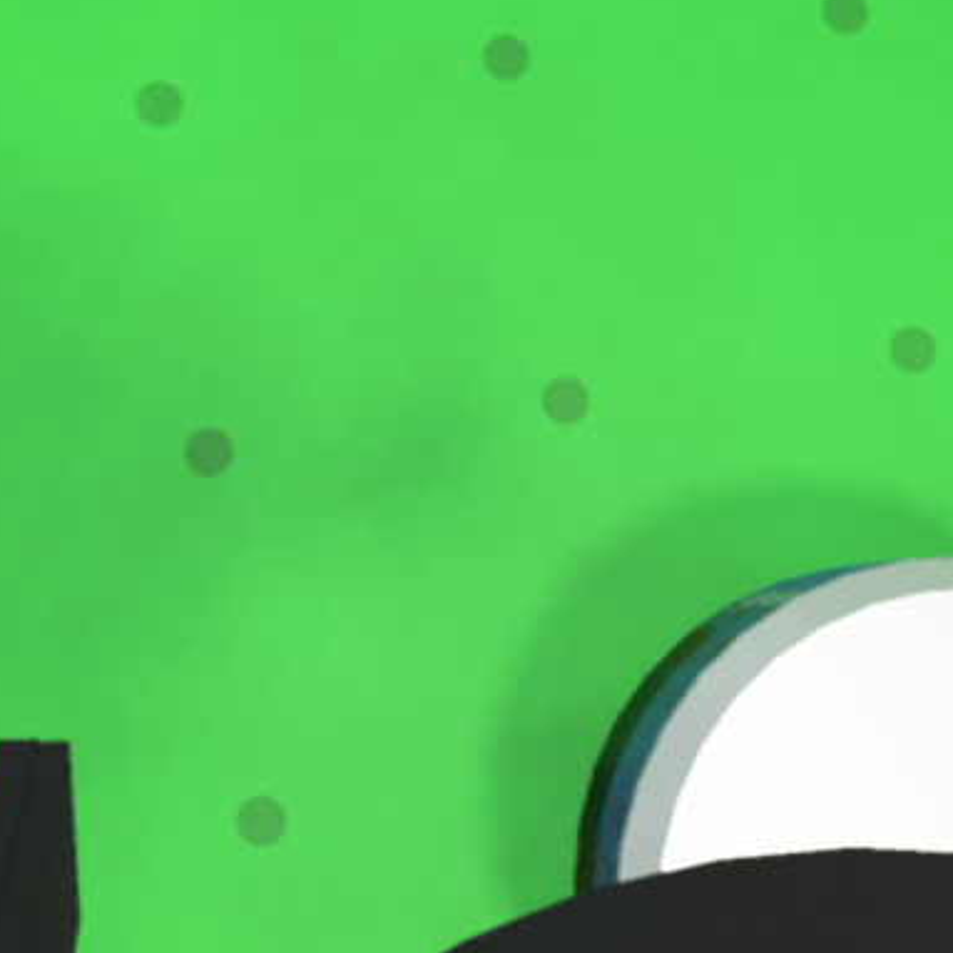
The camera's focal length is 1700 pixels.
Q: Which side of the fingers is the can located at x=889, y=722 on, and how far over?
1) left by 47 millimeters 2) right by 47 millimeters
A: 2
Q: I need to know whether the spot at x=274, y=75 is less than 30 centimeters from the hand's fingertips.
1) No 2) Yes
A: 2
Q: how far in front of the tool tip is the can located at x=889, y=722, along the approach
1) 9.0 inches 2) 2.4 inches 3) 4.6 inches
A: 2
